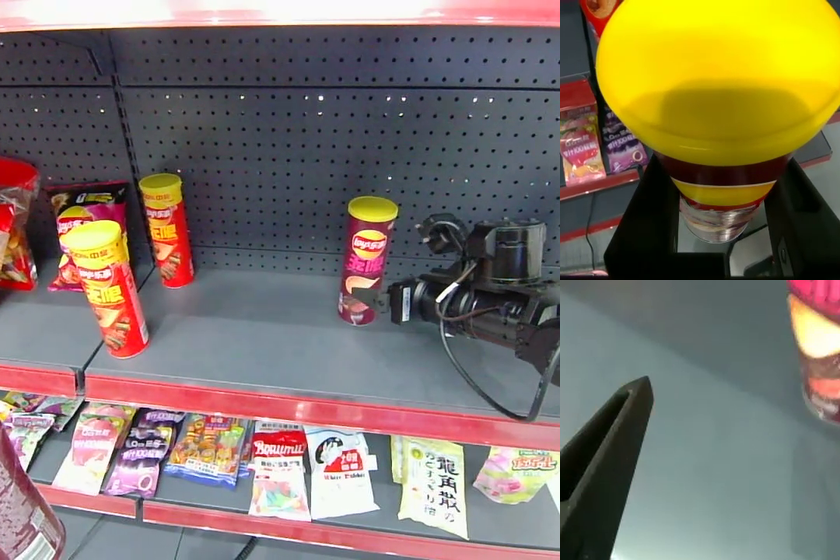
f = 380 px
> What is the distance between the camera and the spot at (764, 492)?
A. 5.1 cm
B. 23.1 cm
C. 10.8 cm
B
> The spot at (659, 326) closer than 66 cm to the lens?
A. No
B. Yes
B
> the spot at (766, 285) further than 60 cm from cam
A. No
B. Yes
A
